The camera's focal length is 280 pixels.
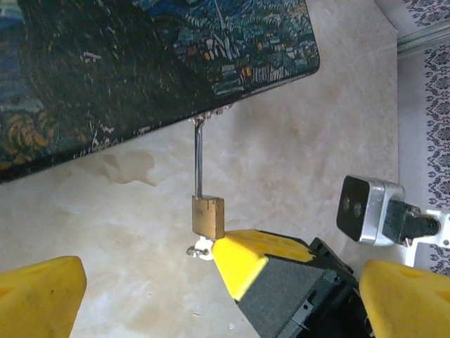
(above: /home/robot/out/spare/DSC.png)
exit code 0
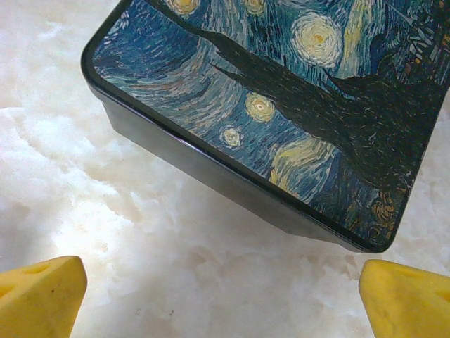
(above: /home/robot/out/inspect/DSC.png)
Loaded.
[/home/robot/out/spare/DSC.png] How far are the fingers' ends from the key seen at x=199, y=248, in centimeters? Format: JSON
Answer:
{"result_cm": 9.8}
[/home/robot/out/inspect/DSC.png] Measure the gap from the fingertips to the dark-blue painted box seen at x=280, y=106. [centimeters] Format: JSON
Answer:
{"result_cm": 8.5}
